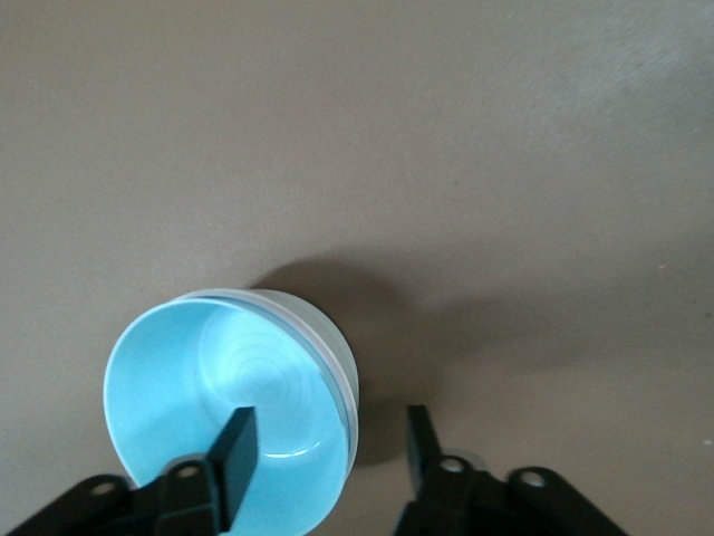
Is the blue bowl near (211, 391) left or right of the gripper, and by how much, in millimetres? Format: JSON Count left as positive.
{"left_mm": 66}
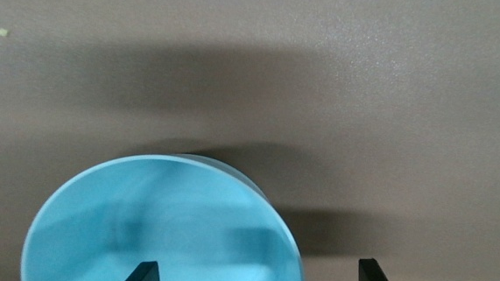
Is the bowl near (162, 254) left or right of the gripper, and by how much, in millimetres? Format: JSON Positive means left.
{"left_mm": 56}
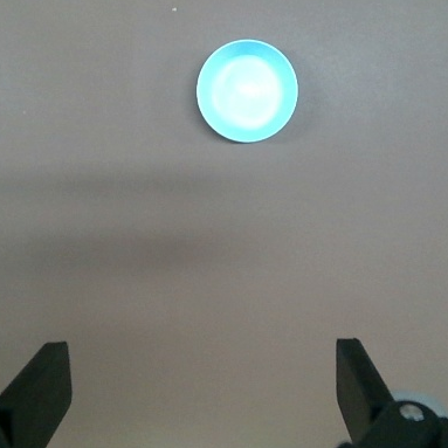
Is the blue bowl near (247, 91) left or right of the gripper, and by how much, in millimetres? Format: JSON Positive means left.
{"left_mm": -32}
